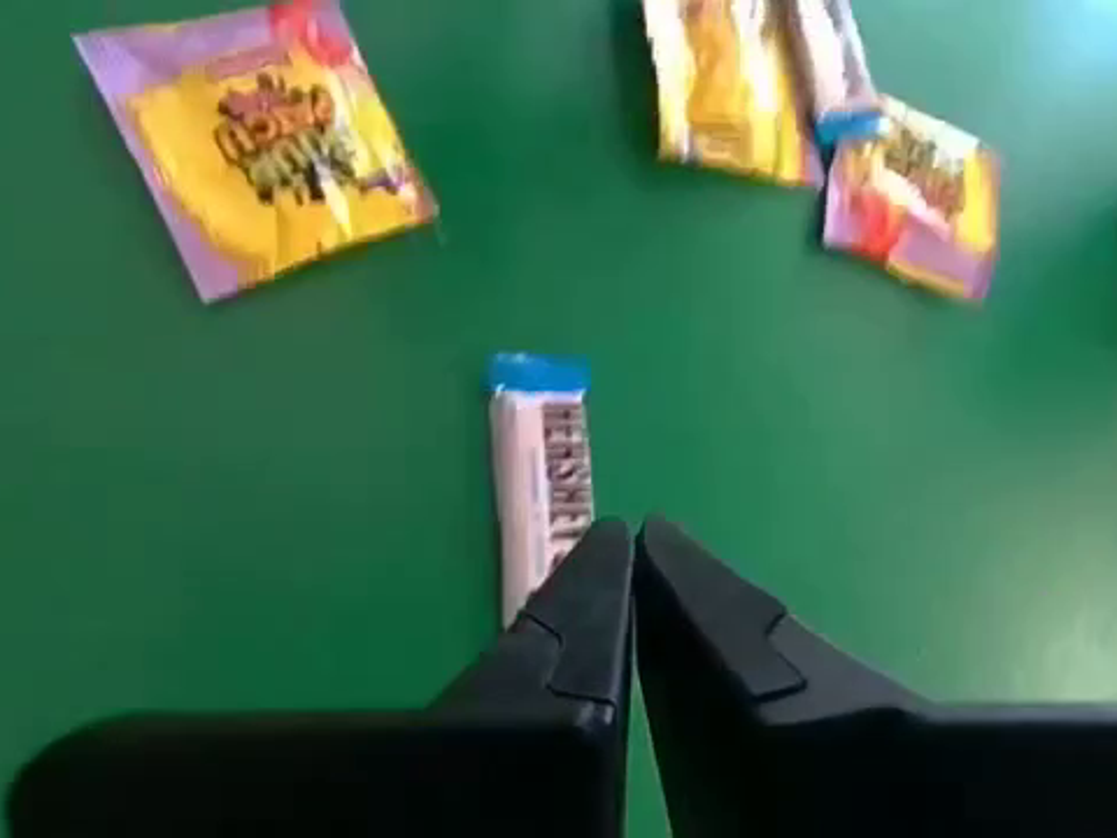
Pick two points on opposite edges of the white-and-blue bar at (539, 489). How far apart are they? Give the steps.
True size ~ 3.0 cm
Opposite edges: (494, 491), (589, 487)
Apparent size = sqrt((589 - 494)**2 + (491 - 487)**2) = 95 px
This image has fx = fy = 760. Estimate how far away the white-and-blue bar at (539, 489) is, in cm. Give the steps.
Distance from the camera = focal length * true size / apparent size = 760 * 3.0 / 95 = 24.0 cm
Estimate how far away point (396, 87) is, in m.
0.24
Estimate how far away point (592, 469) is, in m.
0.24
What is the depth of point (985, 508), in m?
0.29
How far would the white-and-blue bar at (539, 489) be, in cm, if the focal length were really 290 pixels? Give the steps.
Distance from the camera = focal length * true size / apparent size = 290 * 3.0 / 95 = 9.2 cm
